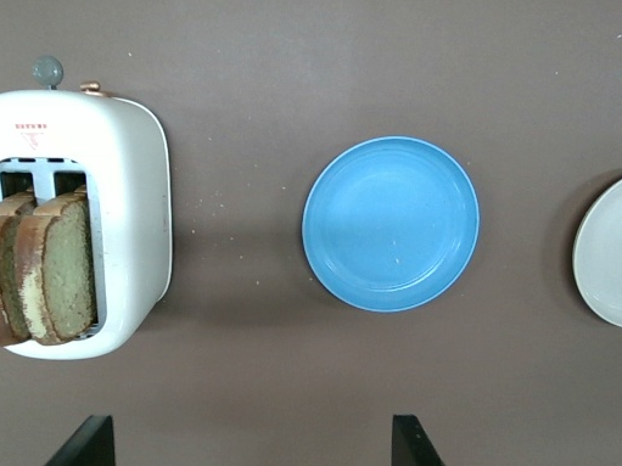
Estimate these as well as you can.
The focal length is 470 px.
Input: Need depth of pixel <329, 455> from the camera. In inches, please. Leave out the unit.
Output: 24.0
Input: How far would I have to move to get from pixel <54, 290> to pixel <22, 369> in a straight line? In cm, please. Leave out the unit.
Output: 31.1
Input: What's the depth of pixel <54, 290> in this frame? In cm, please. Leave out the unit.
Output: 32.0
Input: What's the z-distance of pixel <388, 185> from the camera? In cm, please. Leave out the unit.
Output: 54.0
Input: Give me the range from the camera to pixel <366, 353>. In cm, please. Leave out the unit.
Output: 58.4
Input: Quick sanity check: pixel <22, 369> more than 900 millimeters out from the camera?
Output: no
